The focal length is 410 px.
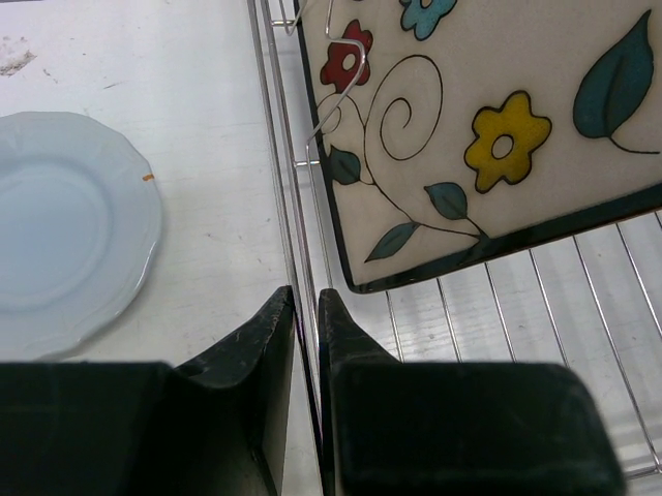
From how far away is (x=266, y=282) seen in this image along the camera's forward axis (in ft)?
0.79

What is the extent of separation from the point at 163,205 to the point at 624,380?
0.979 ft

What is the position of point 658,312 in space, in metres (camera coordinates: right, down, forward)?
(0.214, 0.039, 0.256)

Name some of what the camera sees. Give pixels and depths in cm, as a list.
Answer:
- floral plate (497, 135): 13.7 cm

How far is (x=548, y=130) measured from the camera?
0.12 meters

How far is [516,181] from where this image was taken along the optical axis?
0.13m

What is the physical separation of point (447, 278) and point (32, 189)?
0.853 feet

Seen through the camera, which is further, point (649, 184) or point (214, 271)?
point (214, 271)

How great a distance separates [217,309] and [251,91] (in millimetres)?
154

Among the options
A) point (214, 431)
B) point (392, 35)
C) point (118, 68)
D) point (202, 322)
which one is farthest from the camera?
point (118, 68)

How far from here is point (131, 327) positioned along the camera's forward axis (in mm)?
227

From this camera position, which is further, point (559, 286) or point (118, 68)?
point (118, 68)

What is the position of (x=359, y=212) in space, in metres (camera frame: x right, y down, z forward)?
(0.018, -0.019, 0.200)

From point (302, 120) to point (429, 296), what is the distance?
145 millimetres

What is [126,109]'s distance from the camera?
270mm

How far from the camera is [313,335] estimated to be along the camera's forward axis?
9.05 inches

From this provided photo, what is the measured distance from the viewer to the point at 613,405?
0.23 metres

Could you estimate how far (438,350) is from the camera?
0.24m
